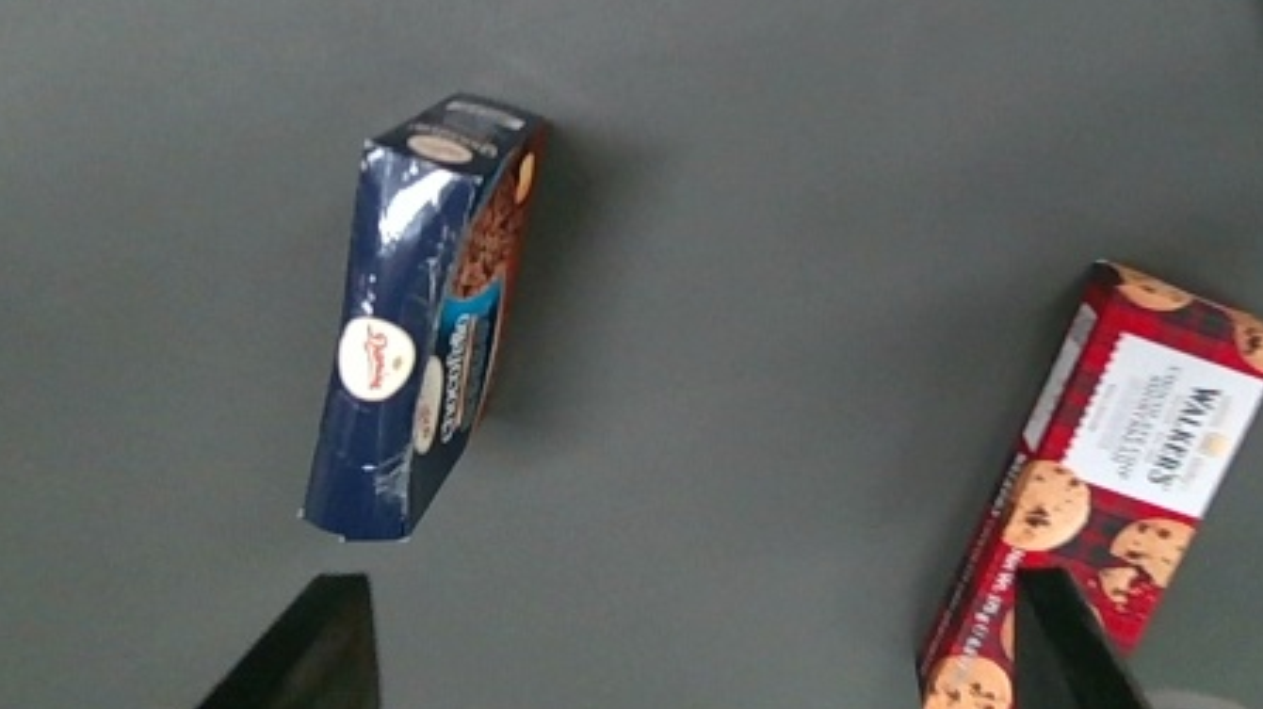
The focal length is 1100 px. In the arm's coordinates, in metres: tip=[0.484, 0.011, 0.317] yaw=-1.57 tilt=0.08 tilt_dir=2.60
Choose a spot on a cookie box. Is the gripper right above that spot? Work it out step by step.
Cookie box: at (425, 320)
Where the gripper would land: (761, 170)
Offset right in the picture ≈ -0.116 m
Offset up in the picture ≈ -0.034 m
Picture right, in the arm's axes = (cos(yaw), sin(yaw)) = (cos(-1.57), sin(-1.57)) = (0.001, -1.000)
Picture up, in the arm's axes = (-sin(yaw), cos(yaw)) = (1.000, 0.001)
Move = offset right × picture right + offset up × picture up = -0.116 × (0.001, -1.000) + (-0.034) × (1.000, 0.001) = (-0.034, 0.116) m
New position = tip + move = (0.484, 0.011) + (-0.034, 0.116) = (0.450, 0.127) m
Distance to move = √((-0.034)² + 0.116²) = 0.121 m
Lined up (within 0.02 m)? 0.121 ≥ 0.02, so no
